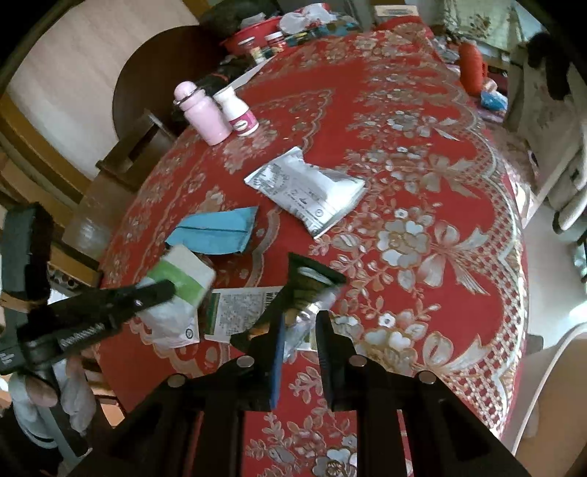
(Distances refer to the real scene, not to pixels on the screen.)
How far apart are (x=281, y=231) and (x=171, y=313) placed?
0.14 m

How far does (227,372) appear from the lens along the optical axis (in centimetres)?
7.1

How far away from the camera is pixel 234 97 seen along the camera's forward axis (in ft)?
1.09

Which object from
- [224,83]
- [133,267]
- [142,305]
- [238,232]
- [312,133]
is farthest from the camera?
[224,83]

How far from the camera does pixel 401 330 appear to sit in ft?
0.52

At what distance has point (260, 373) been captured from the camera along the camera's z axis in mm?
74

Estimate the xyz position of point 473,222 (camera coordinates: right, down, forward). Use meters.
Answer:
(0.172, -0.037, 0.166)

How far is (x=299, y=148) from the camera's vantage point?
0.31 m

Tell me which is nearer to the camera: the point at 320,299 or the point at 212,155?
the point at 320,299

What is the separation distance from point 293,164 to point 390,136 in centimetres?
14.7

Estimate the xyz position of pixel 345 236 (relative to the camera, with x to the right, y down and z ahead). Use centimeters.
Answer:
(4.9, -2.4, 21.4)

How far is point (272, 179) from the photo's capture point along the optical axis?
249mm

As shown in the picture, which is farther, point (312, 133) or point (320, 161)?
point (312, 133)

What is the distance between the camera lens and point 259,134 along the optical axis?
0.38 metres

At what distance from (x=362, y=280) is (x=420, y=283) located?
5.1 centimetres

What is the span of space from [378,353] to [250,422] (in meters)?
0.13

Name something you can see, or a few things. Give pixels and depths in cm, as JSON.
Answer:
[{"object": "blue packet", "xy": [216, 231], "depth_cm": 23.7}, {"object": "dark snack wrapper", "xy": [311, 290], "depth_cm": 14.8}]

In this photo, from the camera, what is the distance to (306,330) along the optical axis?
5.97 inches
